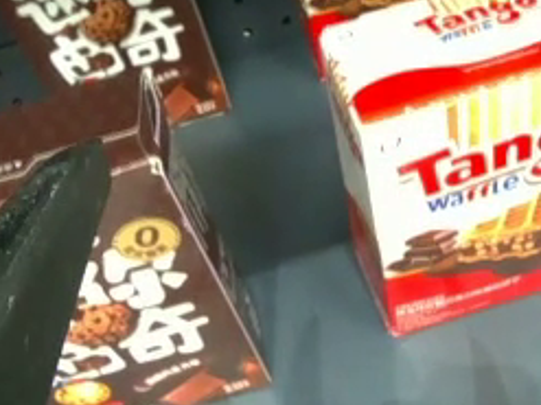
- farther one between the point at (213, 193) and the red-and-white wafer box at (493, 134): point at (213, 193)
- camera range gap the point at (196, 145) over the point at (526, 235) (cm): 14.5
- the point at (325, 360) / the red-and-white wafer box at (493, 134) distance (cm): 14.0
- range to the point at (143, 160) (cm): 19.7
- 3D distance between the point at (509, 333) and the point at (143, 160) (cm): 19.1
